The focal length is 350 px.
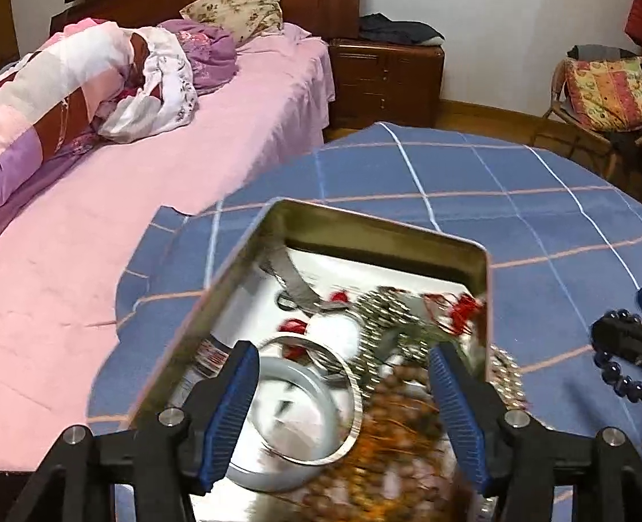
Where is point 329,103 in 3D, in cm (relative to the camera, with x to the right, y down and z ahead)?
(3.4, -75.8, 159.0)

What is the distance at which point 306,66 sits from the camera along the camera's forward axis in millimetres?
1154

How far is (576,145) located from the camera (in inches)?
52.37

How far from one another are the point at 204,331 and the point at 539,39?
2.261 m

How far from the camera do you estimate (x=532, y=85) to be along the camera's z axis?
5.496ft

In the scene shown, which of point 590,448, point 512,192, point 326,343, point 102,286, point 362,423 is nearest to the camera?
point 590,448

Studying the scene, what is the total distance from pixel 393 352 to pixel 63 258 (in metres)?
0.545

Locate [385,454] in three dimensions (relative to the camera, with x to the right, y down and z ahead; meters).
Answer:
(0.028, 0.087, 0.139)

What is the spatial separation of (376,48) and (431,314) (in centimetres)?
153.9

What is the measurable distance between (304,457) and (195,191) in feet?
1.717

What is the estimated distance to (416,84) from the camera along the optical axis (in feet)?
4.774

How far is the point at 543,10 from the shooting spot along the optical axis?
1313 millimetres

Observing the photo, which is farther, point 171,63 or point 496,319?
point 171,63

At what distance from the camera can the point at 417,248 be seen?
0.228 meters

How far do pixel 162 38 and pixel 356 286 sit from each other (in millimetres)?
1054

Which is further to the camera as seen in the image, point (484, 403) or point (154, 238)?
point (154, 238)

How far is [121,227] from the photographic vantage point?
0.516 m

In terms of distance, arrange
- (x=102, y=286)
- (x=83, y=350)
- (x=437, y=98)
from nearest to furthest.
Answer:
(x=83, y=350)
(x=102, y=286)
(x=437, y=98)

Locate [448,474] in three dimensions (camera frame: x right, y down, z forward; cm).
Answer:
(5.8, 9.9, 13.4)

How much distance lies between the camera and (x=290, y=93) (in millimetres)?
963

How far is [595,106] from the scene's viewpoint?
961mm

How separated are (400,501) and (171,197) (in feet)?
1.897

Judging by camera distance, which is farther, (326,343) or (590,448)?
(326,343)
